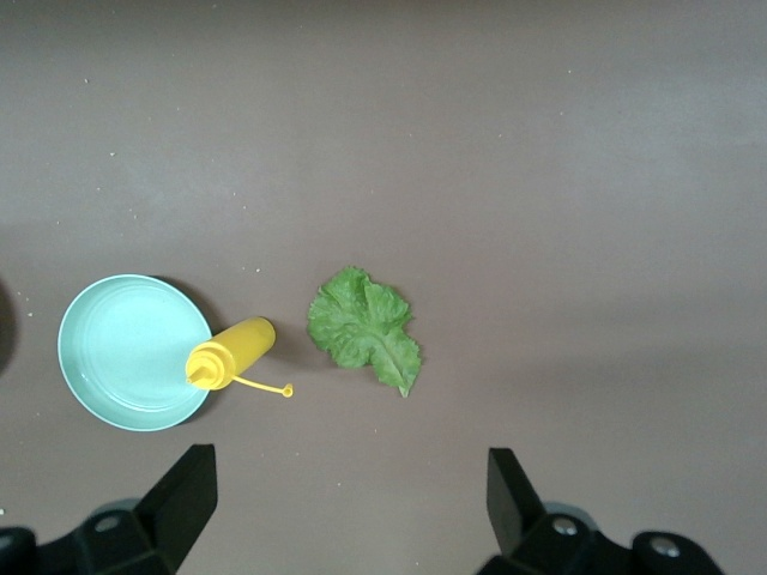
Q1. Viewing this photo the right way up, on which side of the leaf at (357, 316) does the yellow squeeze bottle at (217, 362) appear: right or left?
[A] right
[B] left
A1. B

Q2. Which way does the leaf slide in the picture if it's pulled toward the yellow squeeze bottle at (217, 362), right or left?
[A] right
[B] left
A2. B

